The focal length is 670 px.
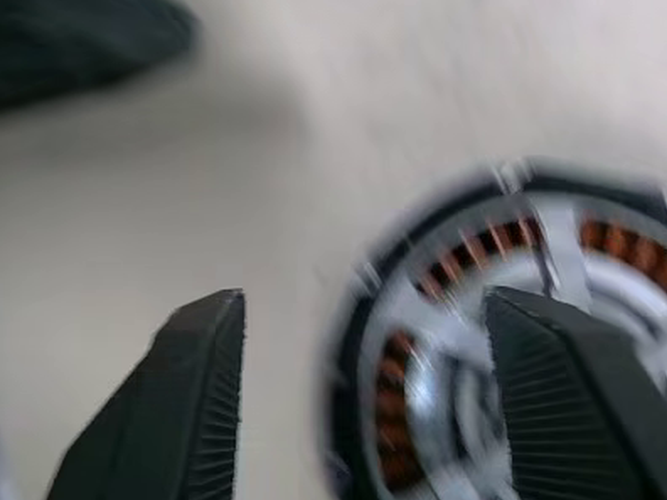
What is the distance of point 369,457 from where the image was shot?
0.407ft

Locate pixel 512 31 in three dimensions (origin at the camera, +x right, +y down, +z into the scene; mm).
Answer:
(43, -53, 163)

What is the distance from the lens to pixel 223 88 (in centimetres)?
15.3

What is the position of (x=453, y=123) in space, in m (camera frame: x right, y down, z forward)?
(0.028, -0.029, 0.156)

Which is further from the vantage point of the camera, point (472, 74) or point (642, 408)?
point (472, 74)

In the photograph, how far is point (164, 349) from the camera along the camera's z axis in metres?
0.078

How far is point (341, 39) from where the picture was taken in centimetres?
15.9

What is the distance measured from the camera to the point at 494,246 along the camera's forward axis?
13.7 cm

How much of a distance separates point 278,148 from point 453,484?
0.079 m

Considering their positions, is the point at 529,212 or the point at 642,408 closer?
the point at 642,408

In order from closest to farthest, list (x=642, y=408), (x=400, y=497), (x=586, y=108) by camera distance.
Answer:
(x=642, y=408)
(x=400, y=497)
(x=586, y=108)

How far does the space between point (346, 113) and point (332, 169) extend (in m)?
0.014

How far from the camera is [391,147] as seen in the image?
0.503 ft

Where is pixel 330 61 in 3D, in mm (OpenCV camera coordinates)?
(-1, -45, 157)

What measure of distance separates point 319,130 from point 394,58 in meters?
0.026

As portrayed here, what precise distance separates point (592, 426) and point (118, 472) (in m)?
0.047

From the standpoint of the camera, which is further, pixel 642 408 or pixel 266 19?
pixel 266 19

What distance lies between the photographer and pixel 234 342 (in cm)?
9.0

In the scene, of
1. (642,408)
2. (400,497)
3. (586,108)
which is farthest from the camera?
(586,108)

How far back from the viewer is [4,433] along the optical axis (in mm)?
142

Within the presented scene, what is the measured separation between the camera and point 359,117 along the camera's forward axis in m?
0.155

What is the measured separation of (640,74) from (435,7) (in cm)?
5.1

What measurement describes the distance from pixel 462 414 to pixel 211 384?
0.225ft
